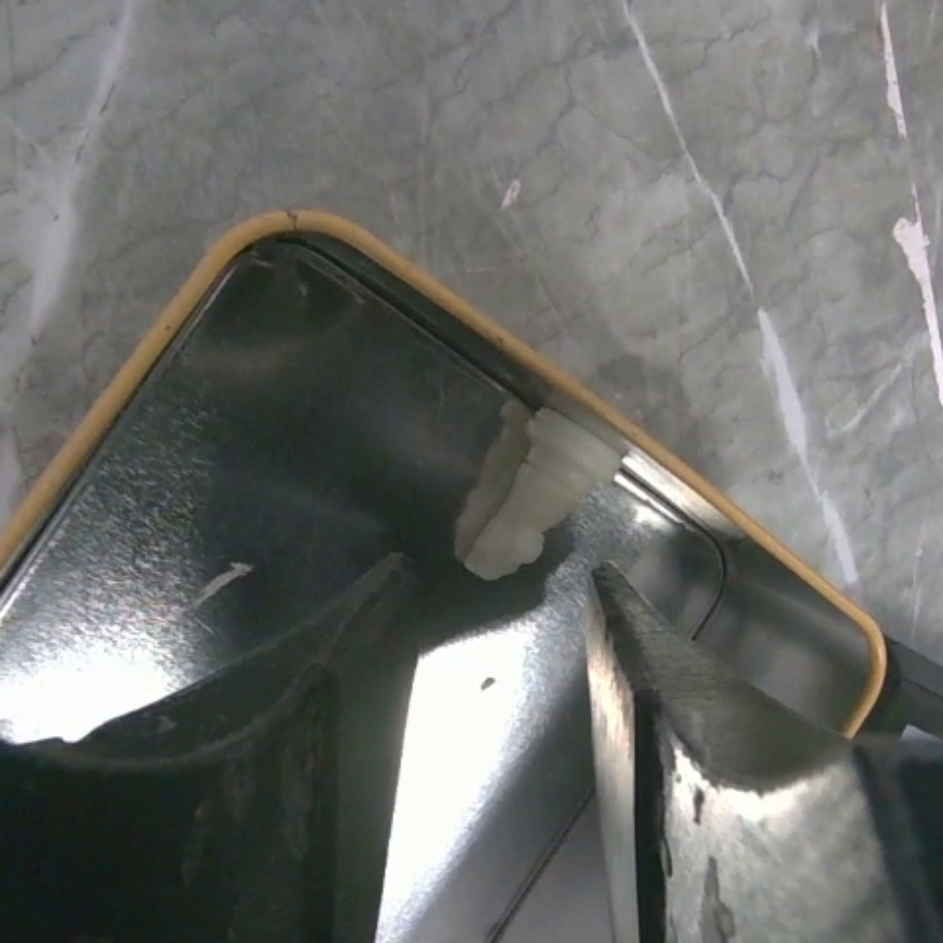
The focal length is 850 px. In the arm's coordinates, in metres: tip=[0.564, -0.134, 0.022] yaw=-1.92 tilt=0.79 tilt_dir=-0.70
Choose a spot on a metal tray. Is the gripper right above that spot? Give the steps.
Metal tray: pixel (270, 460)
Going straight down, the gripper lands at: (494, 570)
Error right in the picture ≈ -0.038 m
Error up in the picture ≈ 0.021 m
Picture right, in the arm's axes = (cos(yaw), sin(yaw)) = (cos(-1.92), sin(-1.92)) = (-0.342, -0.940)
Picture up, in the arm's axes = (-sin(yaw), cos(yaw)) = (0.940, -0.342)
Move = error right × picture right + error up × picture up = -0.038 × (-0.342, -0.940) + 0.021 × (0.940, -0.342) = (0.033, 0.029) m
Target = tip + move = (0.564, -0.134) + (0.033, 0.029) = (0.597, -0.105) m
Length of the move = √(0.033² + 0.029²) = 0.044 m
Lined up (within 0.02 m)? 0.044 ≥ 0.02, so no
